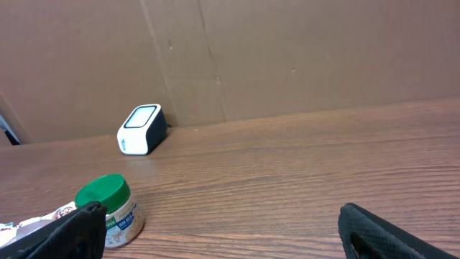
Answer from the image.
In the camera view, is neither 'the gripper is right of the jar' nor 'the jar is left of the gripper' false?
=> yes
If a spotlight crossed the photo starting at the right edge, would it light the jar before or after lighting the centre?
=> after
